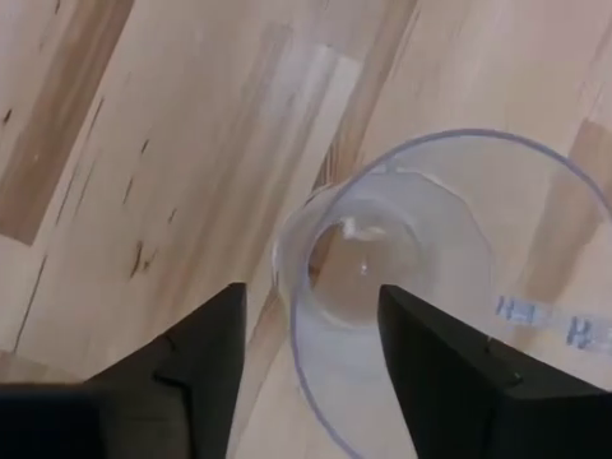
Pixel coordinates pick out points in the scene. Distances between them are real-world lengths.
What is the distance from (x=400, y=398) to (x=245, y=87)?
11.7 cm

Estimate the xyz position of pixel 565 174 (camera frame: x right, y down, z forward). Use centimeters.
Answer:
(10.7, -2.3, 17.6)

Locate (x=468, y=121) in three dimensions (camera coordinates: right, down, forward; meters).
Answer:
(0.064, -0.043, 0.167)

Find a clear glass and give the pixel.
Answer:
[446, 293]

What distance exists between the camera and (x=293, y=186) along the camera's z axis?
0.156 meters

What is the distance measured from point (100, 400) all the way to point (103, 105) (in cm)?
13.7

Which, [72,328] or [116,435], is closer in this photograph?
[116,435]

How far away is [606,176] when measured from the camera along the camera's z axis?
179 mm

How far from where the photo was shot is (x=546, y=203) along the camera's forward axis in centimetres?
17.4

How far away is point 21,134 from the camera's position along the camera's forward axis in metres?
0.139

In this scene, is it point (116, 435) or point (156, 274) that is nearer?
point (116, 435)

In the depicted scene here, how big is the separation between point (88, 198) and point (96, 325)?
46 mm

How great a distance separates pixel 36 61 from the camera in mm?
139

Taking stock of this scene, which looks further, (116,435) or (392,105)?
(392,105)

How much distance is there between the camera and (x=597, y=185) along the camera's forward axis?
17.8 centimetres

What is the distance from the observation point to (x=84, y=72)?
0.142 meters

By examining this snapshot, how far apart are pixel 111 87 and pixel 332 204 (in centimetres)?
9.1

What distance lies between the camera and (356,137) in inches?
6.30
